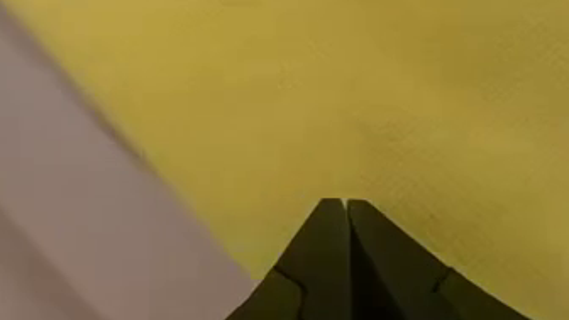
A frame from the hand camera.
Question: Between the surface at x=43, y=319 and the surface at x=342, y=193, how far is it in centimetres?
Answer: ~9.7 cm

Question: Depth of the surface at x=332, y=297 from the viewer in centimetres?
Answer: ~6.8 cm

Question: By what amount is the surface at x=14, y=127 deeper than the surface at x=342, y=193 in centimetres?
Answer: ~3.3 cm

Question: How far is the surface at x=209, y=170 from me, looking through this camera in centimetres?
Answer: ~14.0 cm

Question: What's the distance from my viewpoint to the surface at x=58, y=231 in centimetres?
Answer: ~15.8 cm

